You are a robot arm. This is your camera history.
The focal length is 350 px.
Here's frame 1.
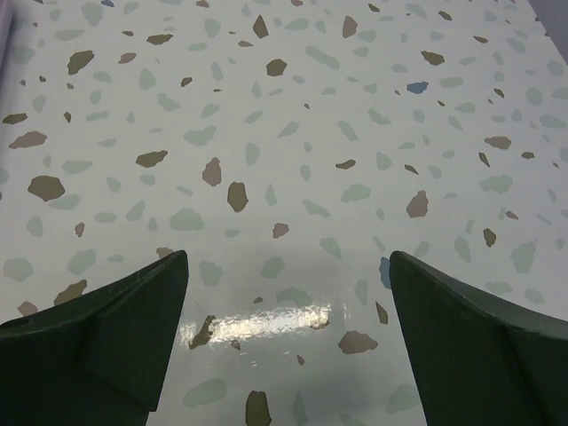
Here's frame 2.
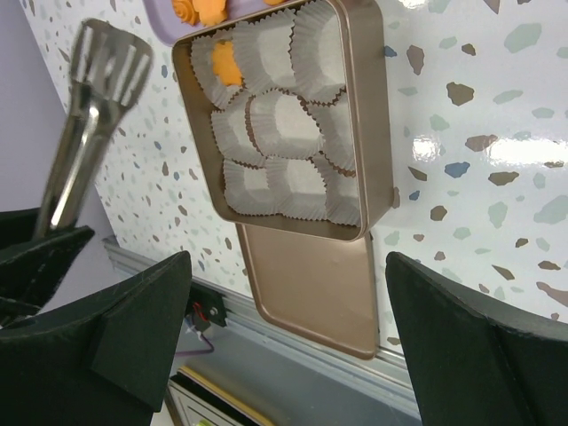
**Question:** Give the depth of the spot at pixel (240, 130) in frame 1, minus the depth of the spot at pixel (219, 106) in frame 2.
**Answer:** -12.7 cm

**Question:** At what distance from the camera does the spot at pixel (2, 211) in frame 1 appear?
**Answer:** Approx. 19.6 cm

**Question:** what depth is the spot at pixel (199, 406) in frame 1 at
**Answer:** Approx. 16.8 cm

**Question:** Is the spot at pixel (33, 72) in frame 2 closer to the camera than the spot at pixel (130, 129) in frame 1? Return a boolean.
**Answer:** False

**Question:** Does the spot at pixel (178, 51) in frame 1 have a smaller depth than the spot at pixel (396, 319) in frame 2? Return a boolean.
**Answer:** False

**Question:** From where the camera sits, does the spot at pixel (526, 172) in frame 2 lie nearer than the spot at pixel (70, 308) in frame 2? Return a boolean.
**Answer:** False

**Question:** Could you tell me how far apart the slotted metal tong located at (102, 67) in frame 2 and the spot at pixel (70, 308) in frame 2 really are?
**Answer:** Approx. 23.3 cm

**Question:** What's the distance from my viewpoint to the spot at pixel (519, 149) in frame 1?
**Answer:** Approx. 25.4 cm

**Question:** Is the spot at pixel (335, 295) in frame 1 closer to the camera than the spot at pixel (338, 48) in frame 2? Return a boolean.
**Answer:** True

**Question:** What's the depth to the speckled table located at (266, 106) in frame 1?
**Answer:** Approx. 24.6 cm

